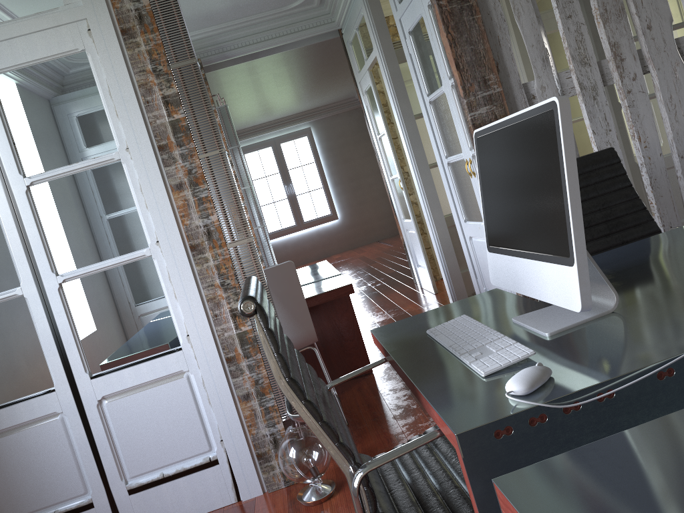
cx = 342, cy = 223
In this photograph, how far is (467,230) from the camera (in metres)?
4.01

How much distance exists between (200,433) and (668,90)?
8.59 feet

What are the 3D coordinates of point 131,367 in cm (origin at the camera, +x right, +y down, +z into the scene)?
(-90, 62, 254)

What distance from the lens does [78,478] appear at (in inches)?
99.7

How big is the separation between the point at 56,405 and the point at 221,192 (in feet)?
3.73

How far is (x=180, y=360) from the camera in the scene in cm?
256

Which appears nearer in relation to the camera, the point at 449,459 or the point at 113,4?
the point at 449,459

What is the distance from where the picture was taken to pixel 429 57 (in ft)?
12.3

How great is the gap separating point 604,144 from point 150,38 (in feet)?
6.76

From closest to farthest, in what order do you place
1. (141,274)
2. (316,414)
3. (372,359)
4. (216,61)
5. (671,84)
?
(316,414), (141,274), (671,84), (372,359), (216,61)

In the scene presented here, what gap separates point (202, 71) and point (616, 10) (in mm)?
3901

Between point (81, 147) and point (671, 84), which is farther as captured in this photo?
point (671, 84)

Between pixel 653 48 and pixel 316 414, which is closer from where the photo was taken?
pixel 316 414

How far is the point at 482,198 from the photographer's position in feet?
5.20

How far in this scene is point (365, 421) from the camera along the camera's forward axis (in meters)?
3.06

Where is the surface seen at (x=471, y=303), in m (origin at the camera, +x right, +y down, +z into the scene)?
(0.39, 0.24, 1.76)

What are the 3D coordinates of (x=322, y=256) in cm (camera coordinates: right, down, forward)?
(-41, 68, 1233)

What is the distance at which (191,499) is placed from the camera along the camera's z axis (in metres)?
2.58

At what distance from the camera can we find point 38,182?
2494 mm

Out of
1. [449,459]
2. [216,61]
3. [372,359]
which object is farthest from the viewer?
[216,61]

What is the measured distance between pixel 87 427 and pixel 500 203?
2.04 meters

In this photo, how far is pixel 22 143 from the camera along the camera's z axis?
8.17 ft

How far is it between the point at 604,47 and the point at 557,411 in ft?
7.27
